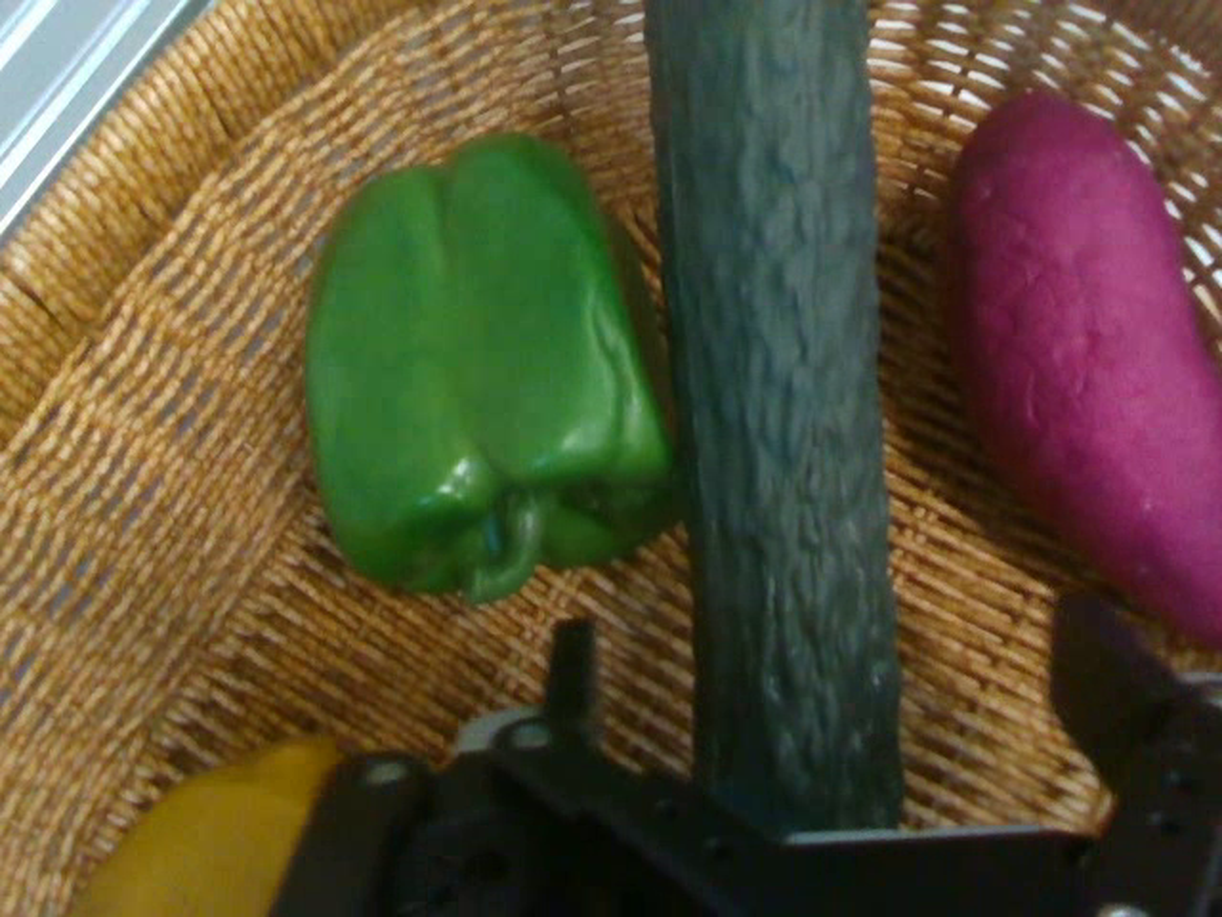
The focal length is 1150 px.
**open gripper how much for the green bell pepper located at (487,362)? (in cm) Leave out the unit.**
6.2

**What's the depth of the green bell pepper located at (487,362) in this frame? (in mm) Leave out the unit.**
200

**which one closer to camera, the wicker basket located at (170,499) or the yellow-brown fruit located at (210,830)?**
yellow-brown fruit

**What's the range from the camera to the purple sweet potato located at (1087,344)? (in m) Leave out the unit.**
0.215

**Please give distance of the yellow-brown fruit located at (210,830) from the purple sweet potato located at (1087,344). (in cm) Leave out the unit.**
17.7

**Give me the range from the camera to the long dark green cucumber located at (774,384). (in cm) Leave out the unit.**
17.9

